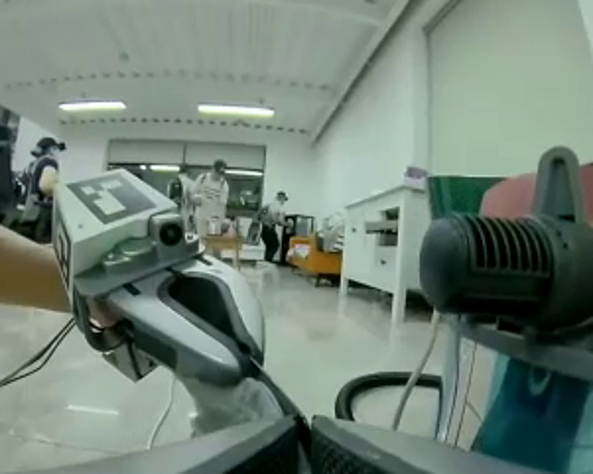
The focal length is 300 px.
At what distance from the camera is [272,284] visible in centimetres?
281.3

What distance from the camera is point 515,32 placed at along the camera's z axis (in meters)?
1.441

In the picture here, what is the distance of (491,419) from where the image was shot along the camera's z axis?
0.168 m

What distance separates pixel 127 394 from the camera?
1.996 feet

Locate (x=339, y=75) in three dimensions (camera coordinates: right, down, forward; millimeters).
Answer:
(599, -2329, 4057)

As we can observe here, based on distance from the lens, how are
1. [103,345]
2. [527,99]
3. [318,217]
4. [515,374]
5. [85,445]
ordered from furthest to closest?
[318,217], [527,99], [85,445], [103,345], [515,374]

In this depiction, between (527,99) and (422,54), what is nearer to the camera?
(527,99)

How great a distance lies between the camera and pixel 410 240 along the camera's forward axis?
1573 millimetres

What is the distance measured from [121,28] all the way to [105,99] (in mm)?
1695

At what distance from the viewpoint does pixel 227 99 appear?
4568mm

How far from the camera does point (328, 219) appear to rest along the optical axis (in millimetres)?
4095

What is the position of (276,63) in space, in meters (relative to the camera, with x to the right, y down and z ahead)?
(-0.280, -2.386, 3.874)

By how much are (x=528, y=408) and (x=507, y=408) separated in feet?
0.058

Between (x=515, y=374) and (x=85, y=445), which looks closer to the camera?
(x=515, y=374)

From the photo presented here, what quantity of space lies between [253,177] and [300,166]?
96.1 centimetres

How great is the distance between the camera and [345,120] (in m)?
4.282

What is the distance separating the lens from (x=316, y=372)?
830 millimetres

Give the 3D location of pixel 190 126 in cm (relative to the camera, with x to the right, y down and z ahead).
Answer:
(-213.0, -224.6, 577.3)

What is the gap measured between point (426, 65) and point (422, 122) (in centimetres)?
58.6

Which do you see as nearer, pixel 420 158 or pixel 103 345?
pixel 103 345

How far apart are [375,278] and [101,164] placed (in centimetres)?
608.1

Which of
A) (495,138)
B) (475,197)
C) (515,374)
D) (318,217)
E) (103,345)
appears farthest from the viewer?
(318,217)

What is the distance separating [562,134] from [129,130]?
263.44 inches
